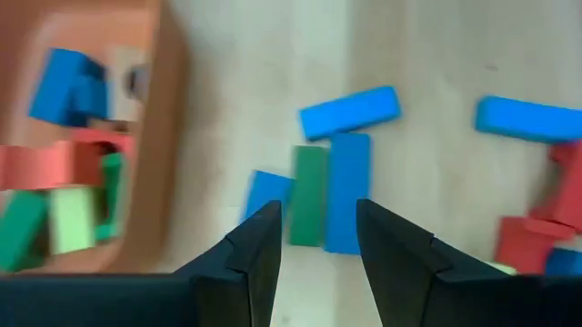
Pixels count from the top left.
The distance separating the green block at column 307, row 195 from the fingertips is 11 centimeters.
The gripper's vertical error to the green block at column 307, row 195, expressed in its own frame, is 4 centimeters down.
